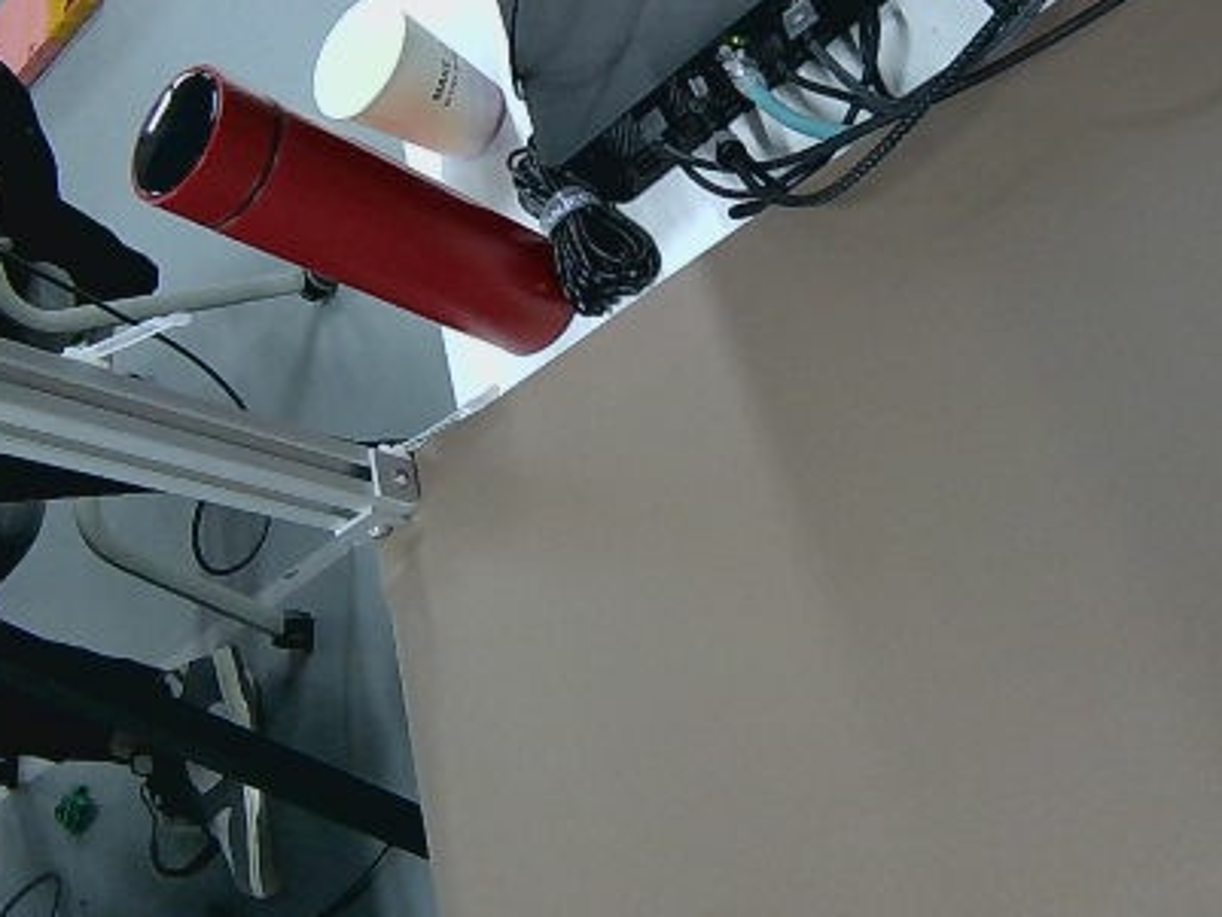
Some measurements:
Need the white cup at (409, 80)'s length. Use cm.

roughly 10.7cm

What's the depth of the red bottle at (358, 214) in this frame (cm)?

roughly 65.0cm

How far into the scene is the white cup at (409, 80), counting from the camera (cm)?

roughly 78.0cm

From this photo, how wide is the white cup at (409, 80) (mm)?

roughly 61mm

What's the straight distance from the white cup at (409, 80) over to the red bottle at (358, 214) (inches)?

roughly 6.1in

